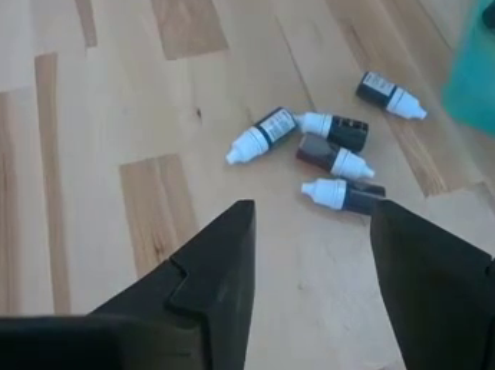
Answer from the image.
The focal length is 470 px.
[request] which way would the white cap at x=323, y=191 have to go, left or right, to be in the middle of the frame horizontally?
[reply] left
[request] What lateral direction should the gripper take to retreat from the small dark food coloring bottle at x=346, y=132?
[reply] left
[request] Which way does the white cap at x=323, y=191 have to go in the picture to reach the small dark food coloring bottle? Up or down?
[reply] up
